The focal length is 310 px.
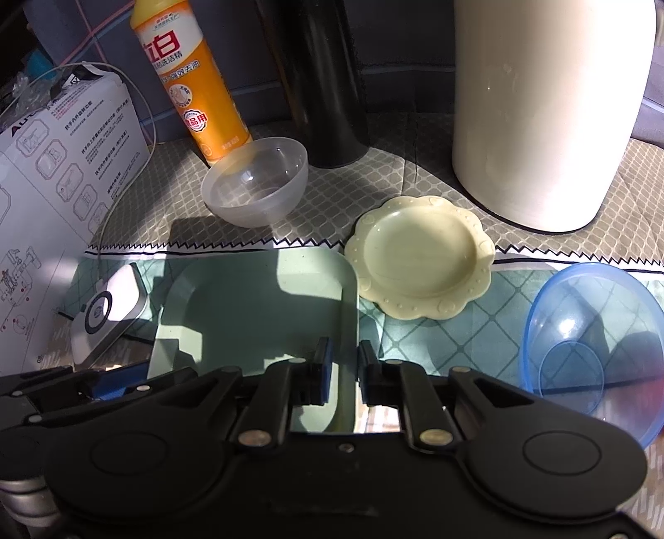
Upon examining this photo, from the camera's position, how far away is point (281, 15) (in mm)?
159

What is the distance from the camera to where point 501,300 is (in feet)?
0.569

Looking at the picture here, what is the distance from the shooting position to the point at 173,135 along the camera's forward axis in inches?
14.35

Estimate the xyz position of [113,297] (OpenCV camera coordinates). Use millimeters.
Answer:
(-201, 22, 214)

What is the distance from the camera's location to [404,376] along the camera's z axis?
89 millimetres

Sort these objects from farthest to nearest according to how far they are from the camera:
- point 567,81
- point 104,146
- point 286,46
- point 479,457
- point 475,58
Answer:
point 104,146 → point 286,46 → point 475,58 → point 567,81 → point 479,457

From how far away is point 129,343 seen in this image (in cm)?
20.3

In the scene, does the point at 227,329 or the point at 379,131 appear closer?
the point at 227,329

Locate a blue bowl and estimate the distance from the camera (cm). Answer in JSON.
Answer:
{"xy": [589, 348], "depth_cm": 14.2}

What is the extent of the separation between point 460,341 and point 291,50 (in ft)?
0.762

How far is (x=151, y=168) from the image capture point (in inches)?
13.74

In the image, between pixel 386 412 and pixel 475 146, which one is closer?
pixel 386 412

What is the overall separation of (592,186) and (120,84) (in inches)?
20.82

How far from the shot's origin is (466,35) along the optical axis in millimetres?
140

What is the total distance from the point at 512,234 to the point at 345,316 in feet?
0.433

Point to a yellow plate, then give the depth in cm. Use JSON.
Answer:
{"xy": [419, 257], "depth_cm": 20.0}

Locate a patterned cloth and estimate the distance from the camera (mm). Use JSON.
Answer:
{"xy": [415, 344], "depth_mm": 170}

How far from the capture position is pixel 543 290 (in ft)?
0.416

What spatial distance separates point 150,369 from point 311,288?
0.118 metres

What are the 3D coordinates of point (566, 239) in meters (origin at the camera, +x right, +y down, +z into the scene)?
(0.166, -0.025, 0.186)
